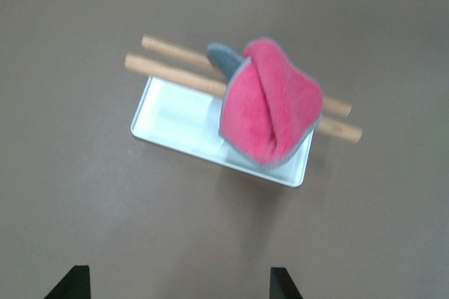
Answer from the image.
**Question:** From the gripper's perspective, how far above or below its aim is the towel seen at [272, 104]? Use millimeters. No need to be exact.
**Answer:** Go 95 mm up.

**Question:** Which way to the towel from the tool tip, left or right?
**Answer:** Right, I think.

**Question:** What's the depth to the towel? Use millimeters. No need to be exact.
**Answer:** About 216 mm from the camera.

